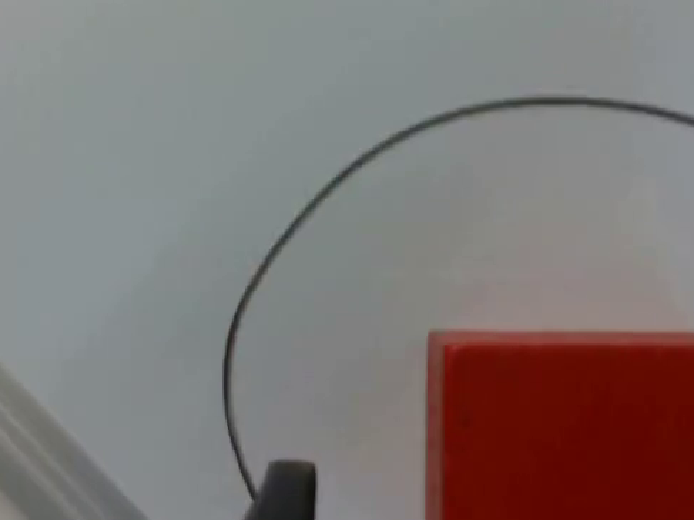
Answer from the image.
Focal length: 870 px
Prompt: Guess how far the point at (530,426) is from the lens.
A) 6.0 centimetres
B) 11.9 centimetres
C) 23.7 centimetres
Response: B

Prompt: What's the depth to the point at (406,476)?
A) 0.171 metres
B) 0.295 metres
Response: A

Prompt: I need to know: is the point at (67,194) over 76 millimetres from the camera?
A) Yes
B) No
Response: A

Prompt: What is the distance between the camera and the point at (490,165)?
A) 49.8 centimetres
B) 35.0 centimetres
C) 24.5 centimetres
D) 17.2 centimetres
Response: D

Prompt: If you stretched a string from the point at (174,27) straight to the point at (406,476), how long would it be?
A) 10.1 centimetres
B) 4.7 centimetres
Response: A

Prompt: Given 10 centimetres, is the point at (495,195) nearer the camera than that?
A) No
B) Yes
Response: A

